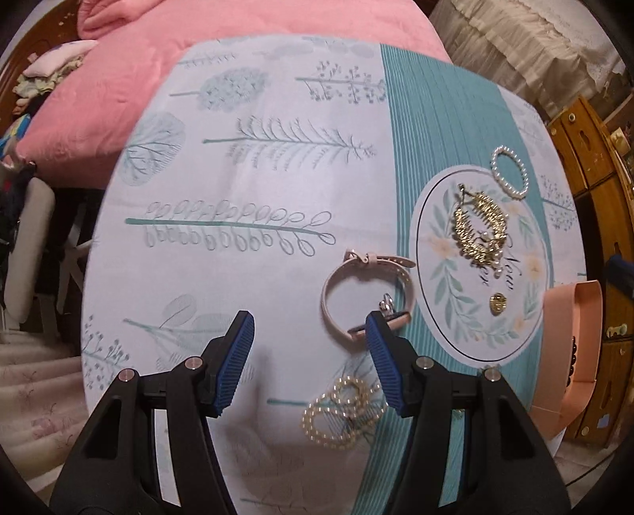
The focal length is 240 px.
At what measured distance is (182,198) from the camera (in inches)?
7.45

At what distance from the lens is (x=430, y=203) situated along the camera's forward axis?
19.7cm

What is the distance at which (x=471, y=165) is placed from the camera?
0.694 ft

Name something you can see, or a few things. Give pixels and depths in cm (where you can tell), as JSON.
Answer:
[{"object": "gold necklace", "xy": [479, 228]}, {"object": "pink-strapped watch", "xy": [366, 295], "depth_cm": 17.5}, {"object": "pink tray", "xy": [570, 313]}, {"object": "pearl strand", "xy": [344, 412]}, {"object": "pearl bracelet", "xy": [510, 172]}]

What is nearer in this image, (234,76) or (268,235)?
(268,235)

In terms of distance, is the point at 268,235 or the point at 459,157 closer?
the point at 268,235

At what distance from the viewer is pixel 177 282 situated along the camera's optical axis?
17.2 cm

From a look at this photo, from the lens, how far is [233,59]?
0.243 m

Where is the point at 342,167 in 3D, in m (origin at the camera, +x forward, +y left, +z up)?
(0.201, -0.028, 0.071)

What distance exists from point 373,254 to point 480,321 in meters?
0.121

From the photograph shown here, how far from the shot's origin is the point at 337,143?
208 mm

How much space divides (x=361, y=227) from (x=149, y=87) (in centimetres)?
61.6

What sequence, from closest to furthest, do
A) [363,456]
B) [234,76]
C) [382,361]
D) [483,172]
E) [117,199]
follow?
[382,361] → [363,456] → [117,199] → [483,172] → [234,76]

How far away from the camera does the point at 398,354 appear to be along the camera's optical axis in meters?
0.084

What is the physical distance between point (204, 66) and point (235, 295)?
1.000ft

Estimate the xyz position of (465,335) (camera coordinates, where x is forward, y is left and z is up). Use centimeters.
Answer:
(16.9, -13.3, -7.3)

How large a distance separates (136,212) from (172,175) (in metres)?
0.050

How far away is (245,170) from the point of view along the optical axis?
0.197m
